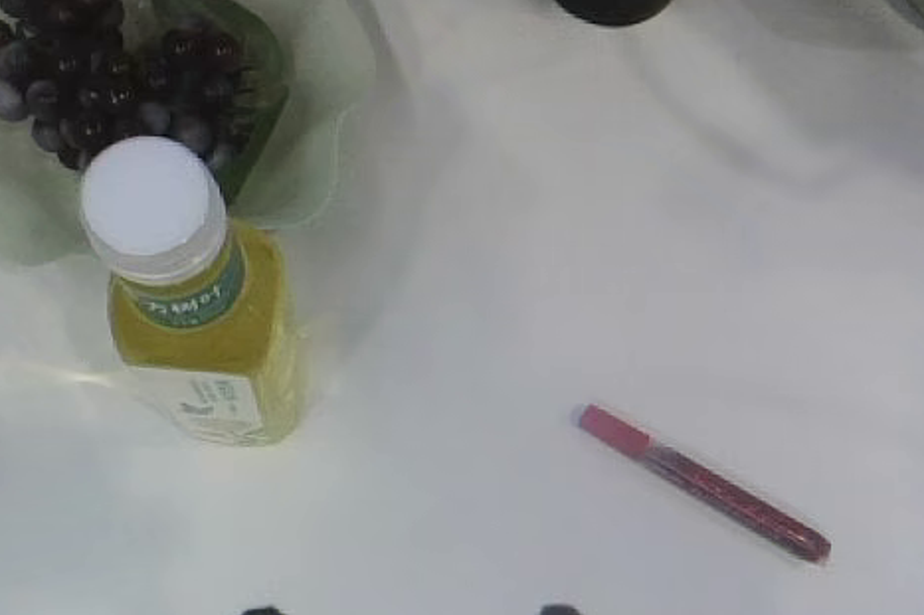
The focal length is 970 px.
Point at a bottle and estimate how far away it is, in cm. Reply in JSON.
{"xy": [204, 337], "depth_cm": 33.9}
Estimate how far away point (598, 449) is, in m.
0.477
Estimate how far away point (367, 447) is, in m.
0.476
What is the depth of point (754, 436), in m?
0.480
